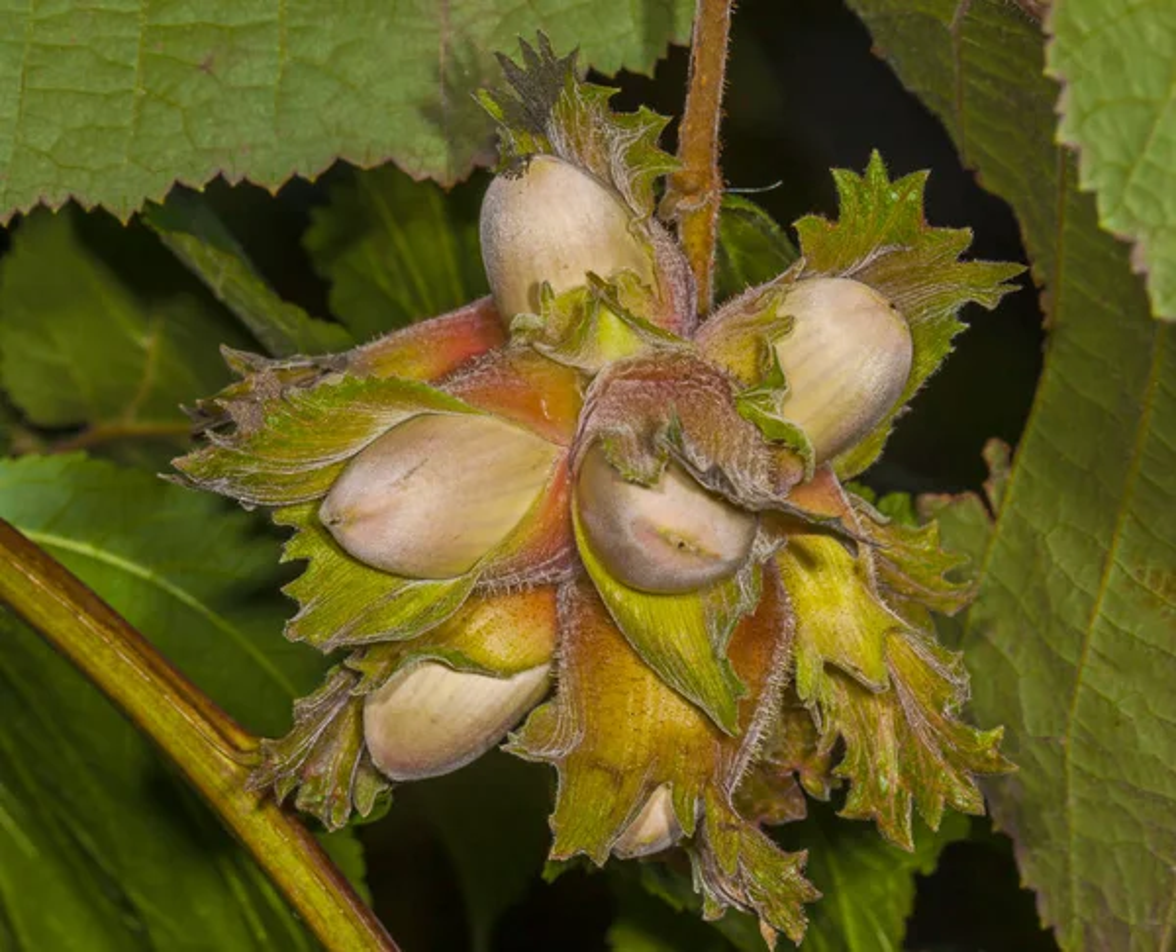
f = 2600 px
Guess how far the leafy green husk at x=898, y=275 is from the lens.
[A] 239mm [B] 467mm [C] 122mm
[A]

